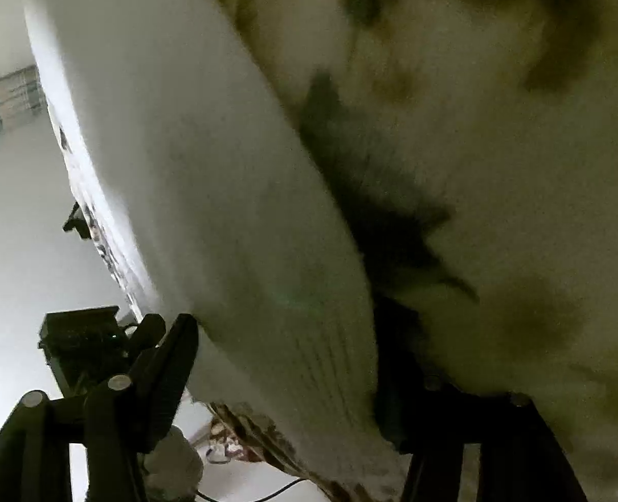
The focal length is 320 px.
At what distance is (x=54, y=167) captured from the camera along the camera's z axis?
1.420 m

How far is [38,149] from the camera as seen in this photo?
135.5cm

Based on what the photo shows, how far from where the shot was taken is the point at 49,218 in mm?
1388

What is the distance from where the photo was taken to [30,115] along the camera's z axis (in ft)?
4.080
